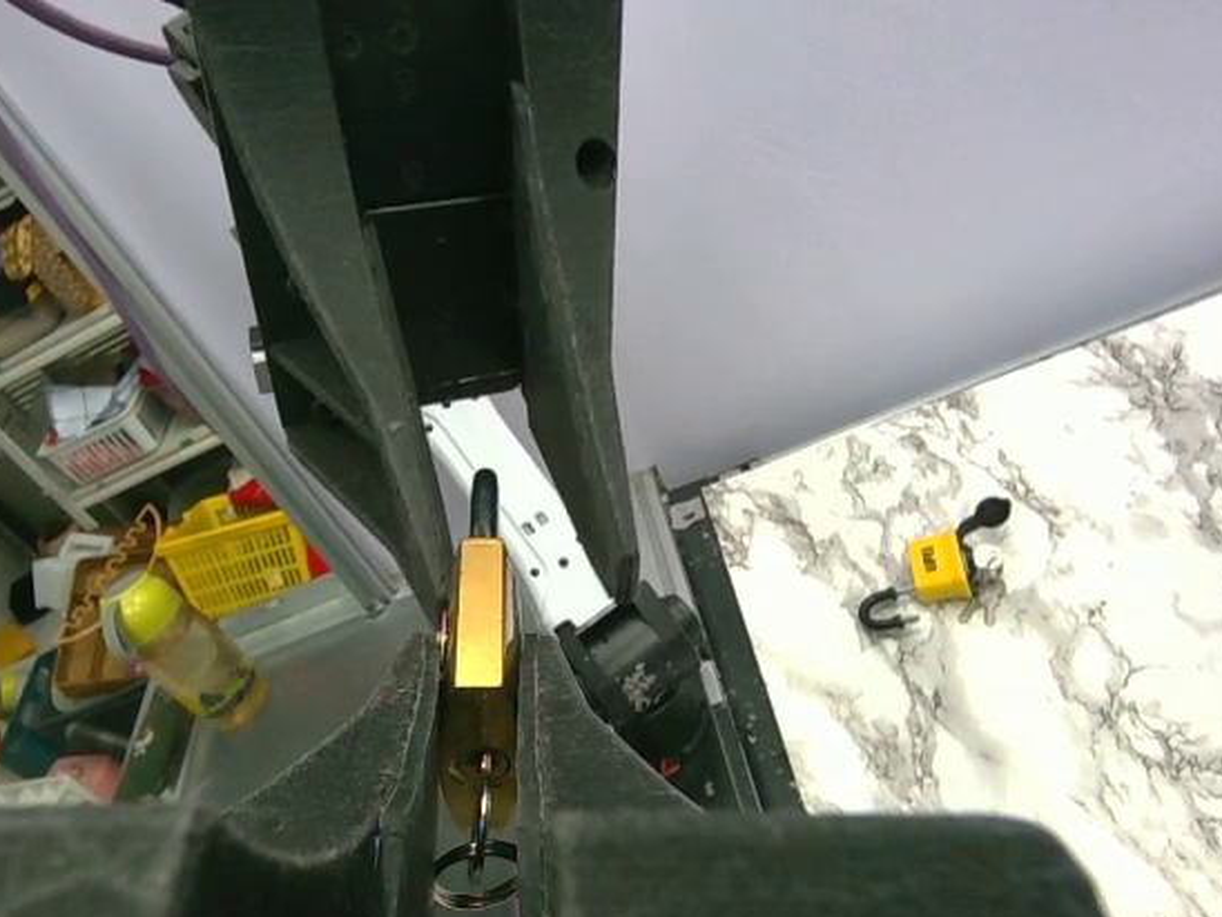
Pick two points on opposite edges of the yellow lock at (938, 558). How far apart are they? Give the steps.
True span ≈ 4.5 cm
Opposite edges: (936, 536), (943, 598)
Apparent span = √((943 − 936)² + (598 − 536)²) = 62 px
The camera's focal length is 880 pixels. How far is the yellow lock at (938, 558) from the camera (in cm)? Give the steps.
Distance = focal length × true span / apparent span = 880 × 4.5 / 62 = 63.9 cm
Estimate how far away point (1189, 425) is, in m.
0.618
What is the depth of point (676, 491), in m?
0.822
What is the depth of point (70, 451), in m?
2.266
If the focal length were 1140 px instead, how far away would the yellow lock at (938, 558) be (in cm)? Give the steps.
Distance = focal length × true span / apparent span = 1140 × 4.5 / 62 = 82.7 cm
